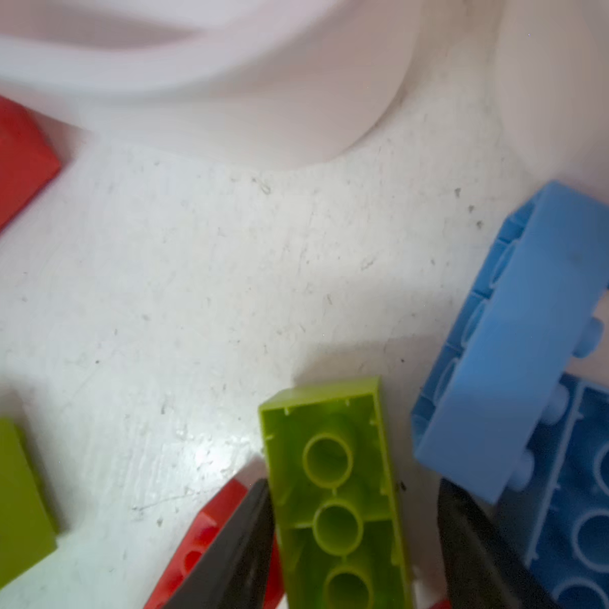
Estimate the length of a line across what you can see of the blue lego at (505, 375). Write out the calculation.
Actual size ≈ 6.5 cm
Edge pixels: (454, 481), (592, 199)
Apparent size = √((592 − 454)² + (481 − 199)²) = 314 px
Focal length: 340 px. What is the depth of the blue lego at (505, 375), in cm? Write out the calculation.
Distance from the camera = focal length × actual size / apparent size = 340 × 6.5 / 314 = 7.0 cm
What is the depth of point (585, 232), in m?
0.07
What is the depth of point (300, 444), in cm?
9.4
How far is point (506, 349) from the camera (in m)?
0.07
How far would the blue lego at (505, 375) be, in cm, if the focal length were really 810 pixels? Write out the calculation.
Distance from the camera = focal length × actual size / apparent size = 810 × 6.5 / 314 = 16.8 cm
